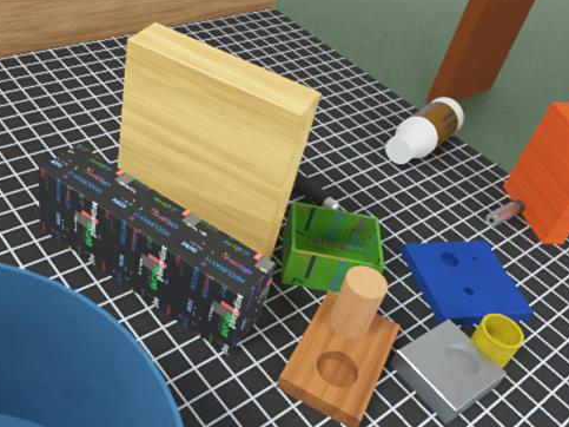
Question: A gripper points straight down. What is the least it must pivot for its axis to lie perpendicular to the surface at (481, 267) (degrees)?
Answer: About 0 deg.

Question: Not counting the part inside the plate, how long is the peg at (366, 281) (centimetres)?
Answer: About 4.8 centimetres.

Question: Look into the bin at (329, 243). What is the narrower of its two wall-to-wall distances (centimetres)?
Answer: About 5.6 centimetres.

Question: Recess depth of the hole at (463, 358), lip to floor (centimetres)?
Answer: About 0.7 centimetres.

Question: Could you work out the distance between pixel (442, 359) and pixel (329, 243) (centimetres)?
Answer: About 14.7 centimetres.

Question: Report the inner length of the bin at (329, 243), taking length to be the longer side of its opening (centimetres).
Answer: About 7.2 centimetres.

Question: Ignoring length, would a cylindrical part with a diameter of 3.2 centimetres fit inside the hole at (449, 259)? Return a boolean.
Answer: False

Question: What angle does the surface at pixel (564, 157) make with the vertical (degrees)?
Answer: About 0 deg.

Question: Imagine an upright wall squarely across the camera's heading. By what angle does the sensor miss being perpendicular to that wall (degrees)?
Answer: About 50 deg.

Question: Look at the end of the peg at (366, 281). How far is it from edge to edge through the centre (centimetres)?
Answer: About 3.2 centimetres.

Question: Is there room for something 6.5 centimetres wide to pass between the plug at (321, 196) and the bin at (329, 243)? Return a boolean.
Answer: False

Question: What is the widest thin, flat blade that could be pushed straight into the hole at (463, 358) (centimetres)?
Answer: About 3.0 centimetres.

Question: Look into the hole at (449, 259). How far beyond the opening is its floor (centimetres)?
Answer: About 0.7 centimetres.

